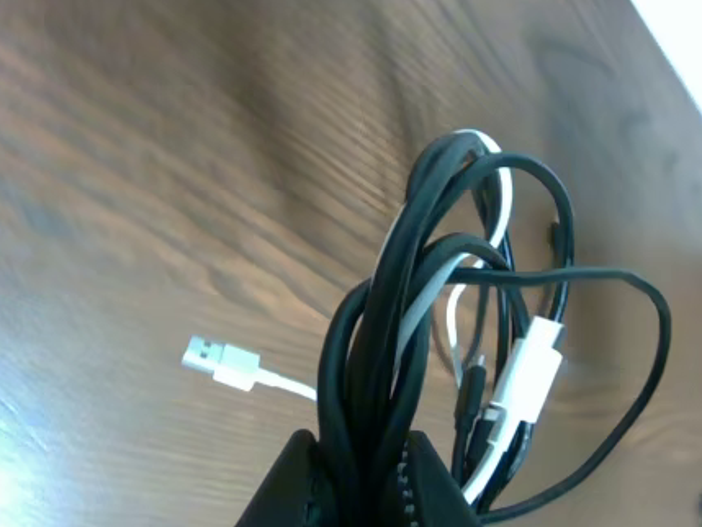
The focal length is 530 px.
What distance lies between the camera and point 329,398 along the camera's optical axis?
0.088 meters

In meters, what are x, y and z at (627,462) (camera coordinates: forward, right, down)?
(0.543, 0.290, 0.209)

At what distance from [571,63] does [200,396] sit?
0.360 meters

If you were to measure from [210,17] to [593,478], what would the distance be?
0.512 m

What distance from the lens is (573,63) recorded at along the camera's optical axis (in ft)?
1.340

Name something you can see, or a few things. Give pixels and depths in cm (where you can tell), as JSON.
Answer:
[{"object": "longer white plug", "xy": [539, 365]}, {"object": "flat silvery-white plug", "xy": [223, 360], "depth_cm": 26.8}, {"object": "thin black cable", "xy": [398, 308]}]

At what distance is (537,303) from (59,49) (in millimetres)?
344

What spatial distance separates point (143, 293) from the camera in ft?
0.795

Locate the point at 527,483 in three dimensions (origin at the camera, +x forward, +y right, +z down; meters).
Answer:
(0.440, 0.149, 0.186)

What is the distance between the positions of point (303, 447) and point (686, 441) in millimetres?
713

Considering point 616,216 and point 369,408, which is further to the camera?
point 616,216

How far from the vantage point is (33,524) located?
226mm

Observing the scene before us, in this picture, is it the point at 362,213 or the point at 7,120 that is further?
the point at 362,213

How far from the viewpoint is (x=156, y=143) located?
0.238 m

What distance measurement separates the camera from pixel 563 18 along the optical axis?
395 mm

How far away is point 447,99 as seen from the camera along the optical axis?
13.25 inches

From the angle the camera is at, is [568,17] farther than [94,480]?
Yes

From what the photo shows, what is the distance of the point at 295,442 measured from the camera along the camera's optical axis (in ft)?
0.285
